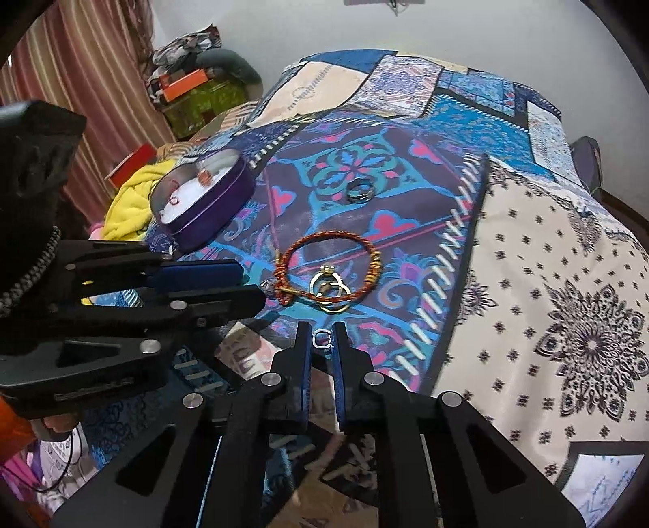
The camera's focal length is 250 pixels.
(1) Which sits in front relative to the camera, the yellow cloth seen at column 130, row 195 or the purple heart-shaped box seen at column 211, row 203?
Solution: the purple heart-shaped box
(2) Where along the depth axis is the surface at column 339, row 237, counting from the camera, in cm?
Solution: 16.4 cm
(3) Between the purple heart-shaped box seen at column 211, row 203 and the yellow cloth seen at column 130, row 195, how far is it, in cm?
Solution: 41.9 cm
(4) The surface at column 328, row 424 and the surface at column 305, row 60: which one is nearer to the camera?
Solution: the surface at column 328, row 424
